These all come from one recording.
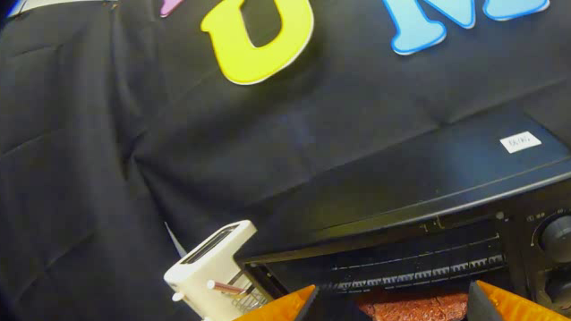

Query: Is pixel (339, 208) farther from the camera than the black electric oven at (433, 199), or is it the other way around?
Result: pixel (339, 208)
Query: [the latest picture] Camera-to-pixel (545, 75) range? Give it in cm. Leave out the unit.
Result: 31.7
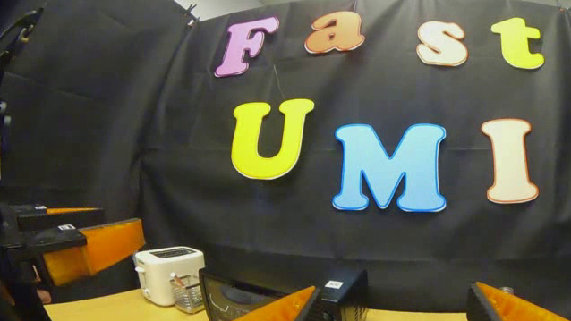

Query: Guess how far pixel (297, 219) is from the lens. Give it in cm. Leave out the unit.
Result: 85.8
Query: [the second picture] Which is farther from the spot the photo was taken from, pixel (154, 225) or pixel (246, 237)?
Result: pixel (154, 225)
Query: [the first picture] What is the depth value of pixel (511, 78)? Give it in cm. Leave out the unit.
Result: 35.9
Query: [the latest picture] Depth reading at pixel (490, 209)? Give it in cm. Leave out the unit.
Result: 59.4
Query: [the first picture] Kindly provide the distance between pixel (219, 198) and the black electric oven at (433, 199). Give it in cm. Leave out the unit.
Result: 72.1
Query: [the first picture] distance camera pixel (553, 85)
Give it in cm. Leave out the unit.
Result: 31.4
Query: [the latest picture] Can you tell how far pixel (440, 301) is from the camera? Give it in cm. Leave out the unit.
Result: 60.0
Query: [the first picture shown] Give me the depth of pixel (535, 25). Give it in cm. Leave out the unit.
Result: 29.3
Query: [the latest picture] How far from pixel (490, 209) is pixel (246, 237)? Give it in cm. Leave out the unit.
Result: 76.2
